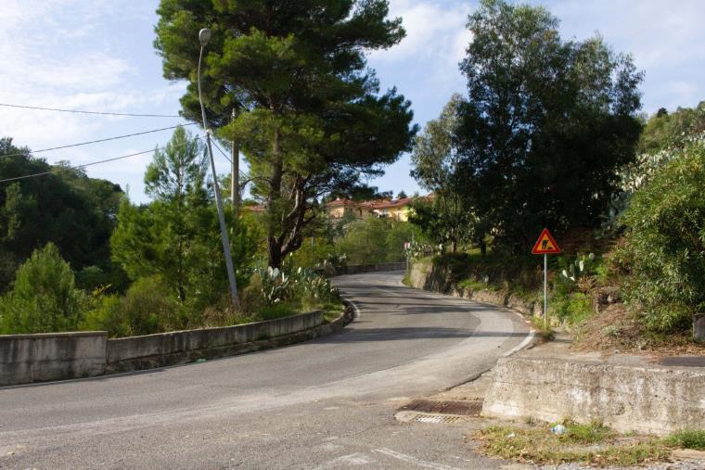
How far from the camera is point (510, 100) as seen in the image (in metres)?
29.0

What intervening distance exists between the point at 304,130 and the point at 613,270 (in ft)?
40.9

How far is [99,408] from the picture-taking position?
852cm

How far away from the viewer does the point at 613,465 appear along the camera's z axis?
5.30 m

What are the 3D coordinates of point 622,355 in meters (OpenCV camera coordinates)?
(4.48, 2.00, 10.07)

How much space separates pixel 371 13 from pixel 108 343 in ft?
66.6

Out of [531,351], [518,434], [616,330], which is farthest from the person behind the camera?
[531,351]

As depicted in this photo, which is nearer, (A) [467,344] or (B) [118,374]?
(B) [118,374]

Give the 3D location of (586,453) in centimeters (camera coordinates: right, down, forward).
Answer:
(217, 202, 562)

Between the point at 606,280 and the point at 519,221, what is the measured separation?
42.1ft

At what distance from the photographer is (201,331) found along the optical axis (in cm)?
1431

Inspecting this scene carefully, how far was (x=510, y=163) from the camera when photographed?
28.8m

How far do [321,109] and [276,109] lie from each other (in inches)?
76.6

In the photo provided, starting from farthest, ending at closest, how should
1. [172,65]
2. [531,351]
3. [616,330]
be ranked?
[172,65] > [531,351] > [616,330]

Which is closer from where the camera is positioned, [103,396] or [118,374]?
[103,396]

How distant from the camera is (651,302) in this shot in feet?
36.0

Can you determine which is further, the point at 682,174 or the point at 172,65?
the point at 172,65

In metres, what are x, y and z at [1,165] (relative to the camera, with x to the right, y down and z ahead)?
(-30.55, -6.05, 52.88)

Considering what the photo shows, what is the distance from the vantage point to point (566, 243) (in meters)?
26.4

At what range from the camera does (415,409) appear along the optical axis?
8266 millimetres

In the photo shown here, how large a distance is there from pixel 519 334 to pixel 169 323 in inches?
372

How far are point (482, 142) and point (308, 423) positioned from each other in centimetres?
2419

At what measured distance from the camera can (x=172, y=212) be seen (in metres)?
16.8
